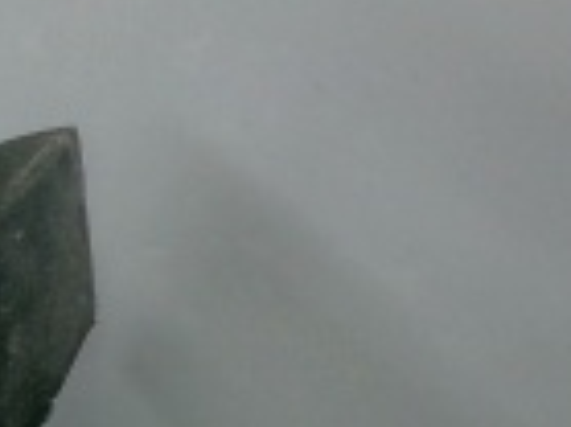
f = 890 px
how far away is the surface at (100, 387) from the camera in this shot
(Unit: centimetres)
11.1
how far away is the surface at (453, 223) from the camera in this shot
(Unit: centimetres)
11.0
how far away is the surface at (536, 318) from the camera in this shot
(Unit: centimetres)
10.4
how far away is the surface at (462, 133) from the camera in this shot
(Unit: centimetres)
11.4
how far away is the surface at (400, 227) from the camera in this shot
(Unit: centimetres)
11.1
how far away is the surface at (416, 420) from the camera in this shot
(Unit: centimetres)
10.2
